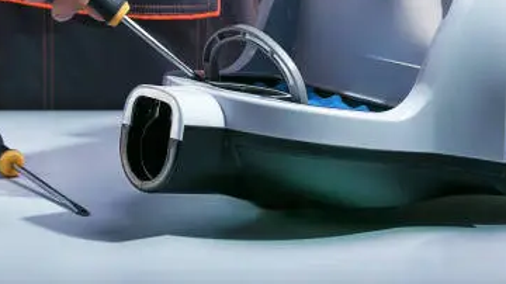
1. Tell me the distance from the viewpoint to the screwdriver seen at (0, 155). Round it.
Roughly 1.5 m.
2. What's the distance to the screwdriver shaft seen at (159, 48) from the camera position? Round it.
Roughly 1.5 m.
